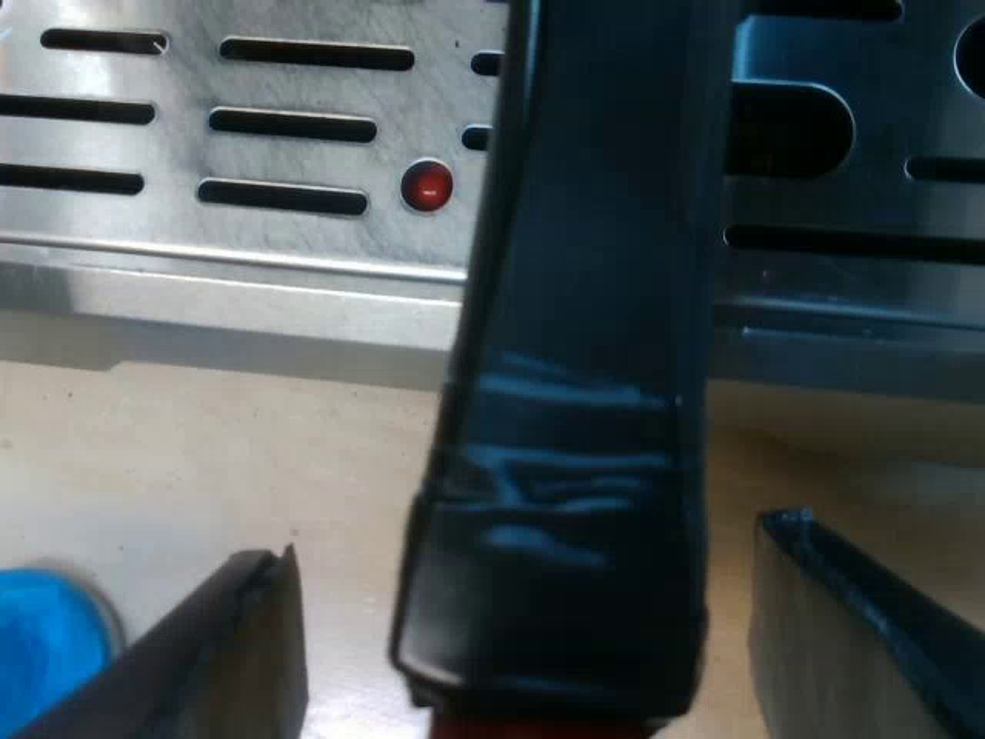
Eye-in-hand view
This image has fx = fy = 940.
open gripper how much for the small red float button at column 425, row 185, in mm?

11 mm

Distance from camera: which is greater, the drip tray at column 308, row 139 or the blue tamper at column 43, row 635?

the blue tamper

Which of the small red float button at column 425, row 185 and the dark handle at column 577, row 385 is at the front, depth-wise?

the dark handle

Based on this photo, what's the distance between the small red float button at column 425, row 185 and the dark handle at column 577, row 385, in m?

0.127 m

